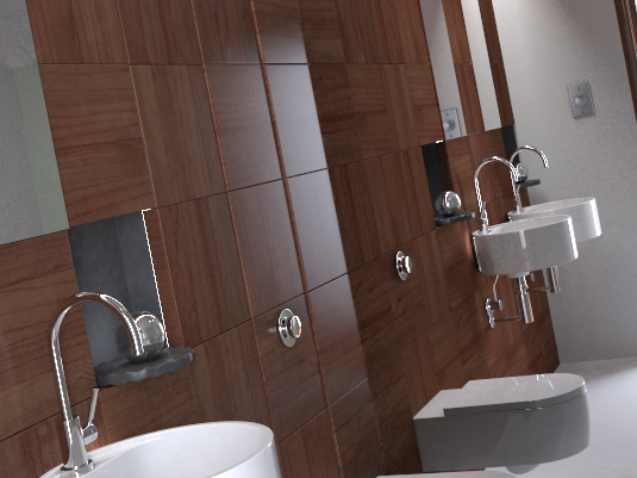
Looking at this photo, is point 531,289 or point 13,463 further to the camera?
point 531,289

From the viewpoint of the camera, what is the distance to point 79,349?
79.4 inches

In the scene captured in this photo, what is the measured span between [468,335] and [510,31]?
87 centimetres

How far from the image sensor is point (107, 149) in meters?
2.18

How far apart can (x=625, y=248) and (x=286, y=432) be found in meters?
1.03

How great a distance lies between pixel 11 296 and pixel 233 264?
31.1 inches

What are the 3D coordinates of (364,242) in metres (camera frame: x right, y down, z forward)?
(0.14, 0.01, 3.14)

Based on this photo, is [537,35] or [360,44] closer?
[537,35]

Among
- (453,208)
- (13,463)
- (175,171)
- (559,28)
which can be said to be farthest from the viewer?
(453,208)

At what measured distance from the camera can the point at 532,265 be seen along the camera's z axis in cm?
295

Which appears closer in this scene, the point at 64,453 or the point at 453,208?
the point at 64,453

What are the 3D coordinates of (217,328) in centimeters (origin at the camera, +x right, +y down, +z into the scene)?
(-23, 20, 247)

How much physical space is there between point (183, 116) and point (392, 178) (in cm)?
81

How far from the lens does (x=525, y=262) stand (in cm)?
295

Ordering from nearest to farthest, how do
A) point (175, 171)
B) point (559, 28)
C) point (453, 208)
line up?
point (175, 171) → point (559, 28) → point (453, 208)

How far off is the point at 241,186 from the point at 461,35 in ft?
2.58

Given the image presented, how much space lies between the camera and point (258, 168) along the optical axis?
2760 mm

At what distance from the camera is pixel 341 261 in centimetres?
314

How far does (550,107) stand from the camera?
2857 mm

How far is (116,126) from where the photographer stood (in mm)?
2218

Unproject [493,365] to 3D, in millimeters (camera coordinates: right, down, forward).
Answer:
(501, 359, 3038)

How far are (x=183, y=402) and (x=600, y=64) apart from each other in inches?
55.4

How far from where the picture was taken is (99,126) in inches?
85.2
